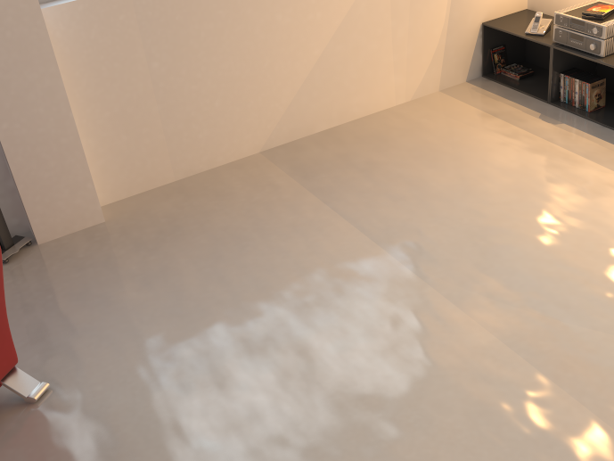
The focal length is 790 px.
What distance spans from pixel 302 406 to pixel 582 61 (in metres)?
3.34

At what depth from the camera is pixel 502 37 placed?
577cm

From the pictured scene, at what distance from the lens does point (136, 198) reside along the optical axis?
485 centimetres

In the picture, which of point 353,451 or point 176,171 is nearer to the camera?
point 353,451

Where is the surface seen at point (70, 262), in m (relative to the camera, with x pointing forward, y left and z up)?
(4.30, 1.29, -0.18)

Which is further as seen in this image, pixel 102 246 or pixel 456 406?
pixel 102 246

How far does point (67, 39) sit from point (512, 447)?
311 centimetres

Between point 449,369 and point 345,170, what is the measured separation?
1.89 metres

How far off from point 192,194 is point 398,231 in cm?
136

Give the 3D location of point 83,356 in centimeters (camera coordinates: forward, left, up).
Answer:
(359, 102, -57)

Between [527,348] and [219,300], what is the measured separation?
1.46 m

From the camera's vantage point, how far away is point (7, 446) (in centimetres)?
315

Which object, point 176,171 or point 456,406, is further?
point 176,171

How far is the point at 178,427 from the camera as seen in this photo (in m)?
3.13

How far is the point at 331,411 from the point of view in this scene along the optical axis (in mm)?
3105

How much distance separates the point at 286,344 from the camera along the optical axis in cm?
349

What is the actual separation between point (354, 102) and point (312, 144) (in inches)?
17.8

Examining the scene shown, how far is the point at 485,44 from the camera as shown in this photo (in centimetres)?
571

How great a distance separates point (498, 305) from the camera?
3551 mm

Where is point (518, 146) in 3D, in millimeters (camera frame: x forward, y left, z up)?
(4838, -1285, 508)

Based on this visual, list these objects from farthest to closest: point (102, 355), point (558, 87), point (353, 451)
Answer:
point (558, 87) > point (102, 355) > point (353, 451)

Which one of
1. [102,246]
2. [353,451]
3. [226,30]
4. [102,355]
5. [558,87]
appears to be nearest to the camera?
[353,451]

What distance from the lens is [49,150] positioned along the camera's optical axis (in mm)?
4316
